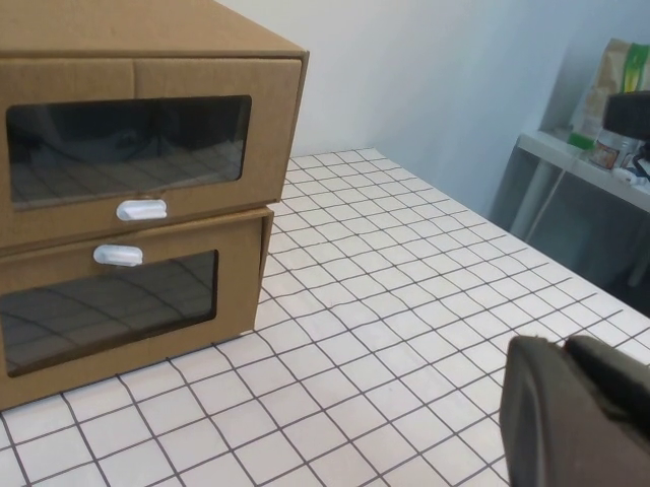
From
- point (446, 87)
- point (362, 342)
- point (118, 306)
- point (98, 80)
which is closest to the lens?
point (98, 80)

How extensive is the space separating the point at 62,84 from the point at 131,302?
192 millimetres

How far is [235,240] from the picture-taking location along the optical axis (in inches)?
20.78

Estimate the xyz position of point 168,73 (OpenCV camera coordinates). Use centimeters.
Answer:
(-9.8, -11.6, 40.3)

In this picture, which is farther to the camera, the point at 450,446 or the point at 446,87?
the point at 446,87

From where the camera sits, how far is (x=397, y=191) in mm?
966

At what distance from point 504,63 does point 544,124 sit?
283mm

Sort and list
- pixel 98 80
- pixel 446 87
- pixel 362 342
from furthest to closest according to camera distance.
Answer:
pixel 446 87 → pixel 362 342 → pixel 98 80

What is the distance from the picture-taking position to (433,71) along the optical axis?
112.0cm

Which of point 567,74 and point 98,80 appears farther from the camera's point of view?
point 567,74

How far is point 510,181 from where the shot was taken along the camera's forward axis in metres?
1.502

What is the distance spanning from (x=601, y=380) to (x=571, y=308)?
0.741m

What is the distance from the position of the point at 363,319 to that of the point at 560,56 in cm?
96.1

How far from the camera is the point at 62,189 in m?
0.403

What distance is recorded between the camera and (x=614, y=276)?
2.253 meters

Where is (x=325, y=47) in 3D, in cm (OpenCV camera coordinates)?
(1.1, -31.4, 94.8)

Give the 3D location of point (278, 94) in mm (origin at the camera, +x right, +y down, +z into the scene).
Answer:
(-30, -119, 468)

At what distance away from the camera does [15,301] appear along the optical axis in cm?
43.2

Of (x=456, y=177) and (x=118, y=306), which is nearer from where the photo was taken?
(x=118, y=306)

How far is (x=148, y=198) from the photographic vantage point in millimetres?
447

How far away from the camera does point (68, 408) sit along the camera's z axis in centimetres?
49.4

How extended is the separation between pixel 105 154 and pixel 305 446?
27.9 cm

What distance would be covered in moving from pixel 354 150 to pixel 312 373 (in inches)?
22.63
